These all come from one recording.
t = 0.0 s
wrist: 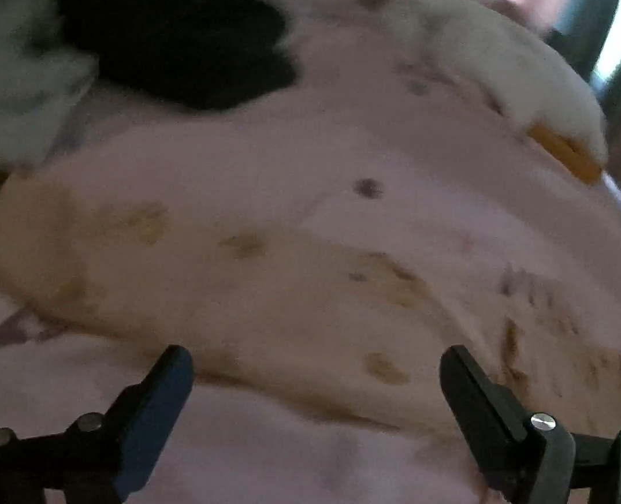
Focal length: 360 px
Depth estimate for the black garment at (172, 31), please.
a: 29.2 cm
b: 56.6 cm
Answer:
a
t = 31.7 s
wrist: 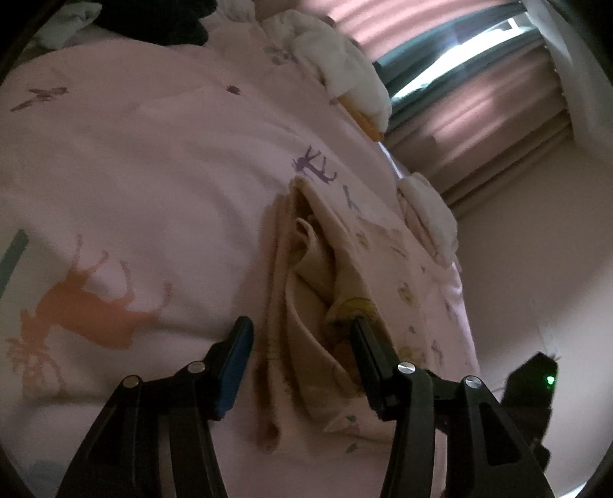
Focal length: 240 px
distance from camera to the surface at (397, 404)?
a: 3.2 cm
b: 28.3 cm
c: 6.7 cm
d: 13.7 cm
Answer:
c
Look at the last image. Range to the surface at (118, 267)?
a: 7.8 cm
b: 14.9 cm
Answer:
a
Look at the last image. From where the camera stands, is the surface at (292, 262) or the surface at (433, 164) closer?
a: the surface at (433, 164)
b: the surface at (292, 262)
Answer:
b
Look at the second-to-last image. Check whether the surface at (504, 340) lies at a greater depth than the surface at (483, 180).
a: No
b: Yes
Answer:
a
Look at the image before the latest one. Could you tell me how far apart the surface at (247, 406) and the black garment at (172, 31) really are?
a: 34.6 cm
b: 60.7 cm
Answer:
a
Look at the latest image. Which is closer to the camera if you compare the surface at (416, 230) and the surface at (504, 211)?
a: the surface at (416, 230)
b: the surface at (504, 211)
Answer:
a
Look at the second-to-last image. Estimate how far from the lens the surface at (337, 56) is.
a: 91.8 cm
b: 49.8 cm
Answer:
b
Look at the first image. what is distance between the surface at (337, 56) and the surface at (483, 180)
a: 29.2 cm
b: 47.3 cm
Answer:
a
